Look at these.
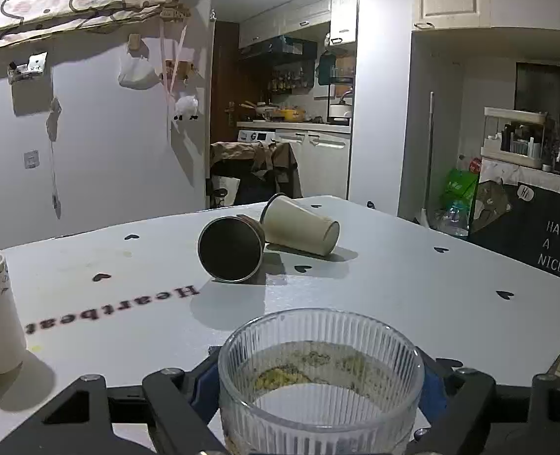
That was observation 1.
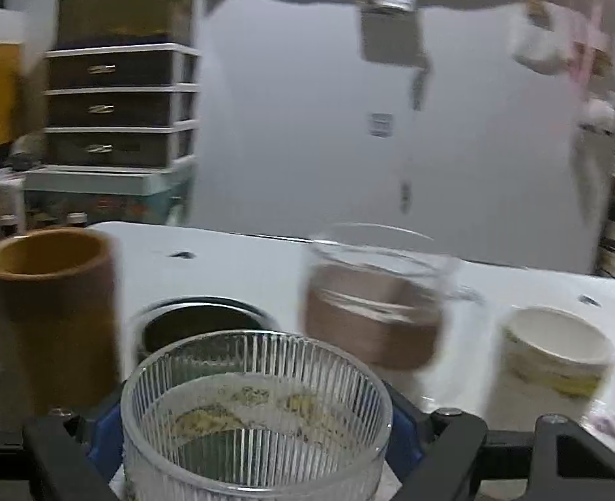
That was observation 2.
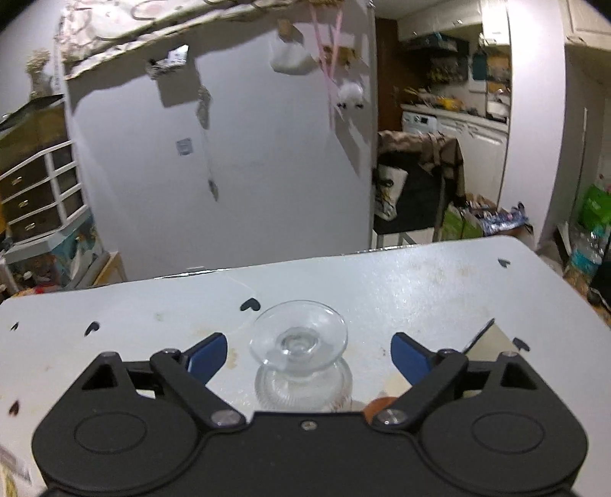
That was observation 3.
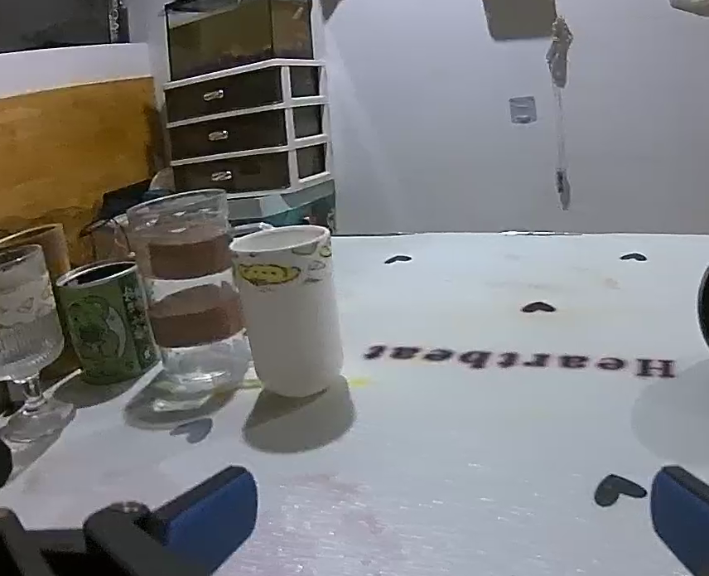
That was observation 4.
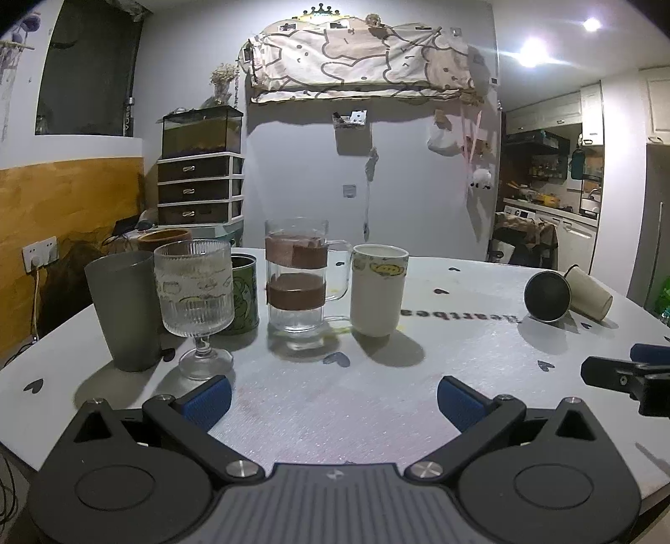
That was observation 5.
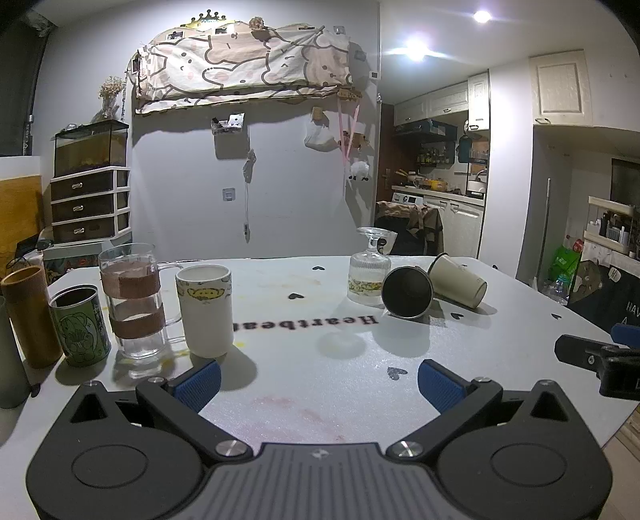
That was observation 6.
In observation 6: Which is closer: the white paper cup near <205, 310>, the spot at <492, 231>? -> the white paper cup near <205, 310>
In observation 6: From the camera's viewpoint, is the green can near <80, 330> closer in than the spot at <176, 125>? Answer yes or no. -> Yes.
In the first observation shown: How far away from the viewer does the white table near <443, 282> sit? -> About 45.8 centimetres from the camera.
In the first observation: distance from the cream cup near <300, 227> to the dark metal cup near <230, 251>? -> Roughly 12.6 centimetres in a straight line.
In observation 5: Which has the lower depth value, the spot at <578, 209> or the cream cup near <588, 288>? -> The cream cup near <588, 288> is nearer.
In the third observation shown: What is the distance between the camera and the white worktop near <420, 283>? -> I'd say 38.1 centimetres.
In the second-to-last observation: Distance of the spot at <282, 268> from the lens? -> It's roughly 34.5 centimetres from the lens.
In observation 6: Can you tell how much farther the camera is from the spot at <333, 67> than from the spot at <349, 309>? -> Around 53.6 centimetres deeper.
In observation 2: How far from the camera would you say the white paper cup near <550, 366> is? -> Maybe 20.1 centimetres.
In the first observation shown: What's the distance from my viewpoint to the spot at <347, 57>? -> That's 260.8 centimetres.
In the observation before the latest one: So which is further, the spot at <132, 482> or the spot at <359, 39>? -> The spot at <359, 39> is deeper.
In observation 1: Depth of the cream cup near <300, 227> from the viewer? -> 53.4 centimetres, roughly.
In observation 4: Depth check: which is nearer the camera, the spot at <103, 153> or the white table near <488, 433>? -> The white table near <488, 433> is closer.
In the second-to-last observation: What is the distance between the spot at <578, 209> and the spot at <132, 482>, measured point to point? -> That's roughly 329.9 centimetres.
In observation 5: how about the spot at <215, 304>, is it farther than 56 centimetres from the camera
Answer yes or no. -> No.
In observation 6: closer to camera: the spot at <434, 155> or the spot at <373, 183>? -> The nearer one is the spot at <373, 183>.
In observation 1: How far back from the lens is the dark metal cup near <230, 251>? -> Estimated at 45.2 centimetres.
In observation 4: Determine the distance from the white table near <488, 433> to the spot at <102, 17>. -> ~169.3 centimetres
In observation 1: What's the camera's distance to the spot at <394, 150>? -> Around 191.4 centimetres.
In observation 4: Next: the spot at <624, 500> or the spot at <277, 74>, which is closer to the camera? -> Going with the spot at <624, 500>.
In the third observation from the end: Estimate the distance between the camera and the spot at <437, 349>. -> It's 43.7 centimetres away.
